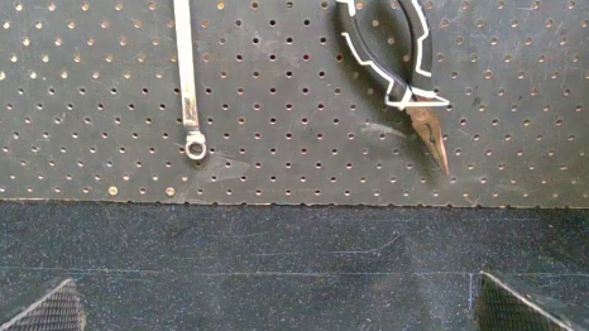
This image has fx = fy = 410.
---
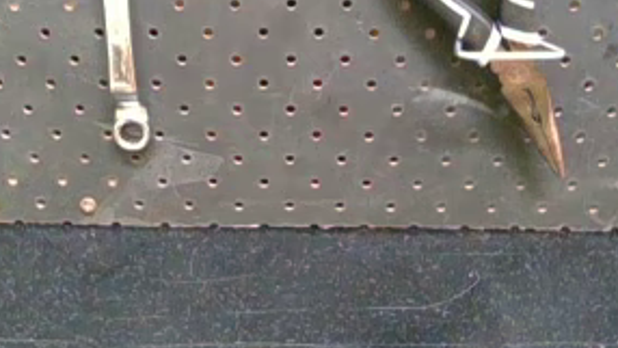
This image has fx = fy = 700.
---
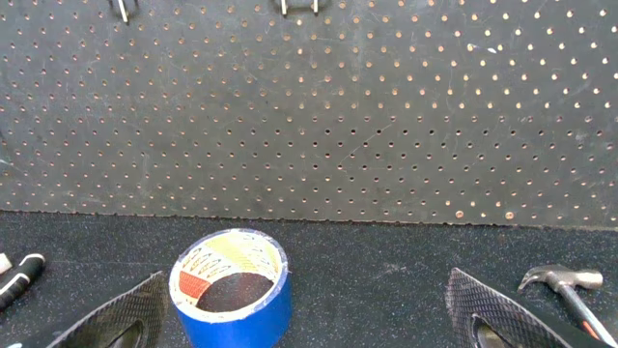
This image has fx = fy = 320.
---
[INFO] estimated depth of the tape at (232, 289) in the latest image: 28.2 cm
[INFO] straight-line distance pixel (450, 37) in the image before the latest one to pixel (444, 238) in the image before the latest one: 10.3 cm
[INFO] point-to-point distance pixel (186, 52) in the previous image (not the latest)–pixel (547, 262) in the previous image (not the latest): 20.3 cm
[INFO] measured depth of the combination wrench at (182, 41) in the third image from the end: 30.5 cm
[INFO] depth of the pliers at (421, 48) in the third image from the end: 29.1 cm
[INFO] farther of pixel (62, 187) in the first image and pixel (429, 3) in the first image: pixel (62, 187) in the first image
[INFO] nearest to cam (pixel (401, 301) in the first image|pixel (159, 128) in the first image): pixel (401, 301) in the first image
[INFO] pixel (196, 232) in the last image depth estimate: 35.4 cm
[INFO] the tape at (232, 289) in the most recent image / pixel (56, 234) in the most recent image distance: 23.9 cm
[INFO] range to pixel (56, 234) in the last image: 36.1 cm
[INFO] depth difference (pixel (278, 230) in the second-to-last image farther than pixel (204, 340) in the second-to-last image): 6.5 cm
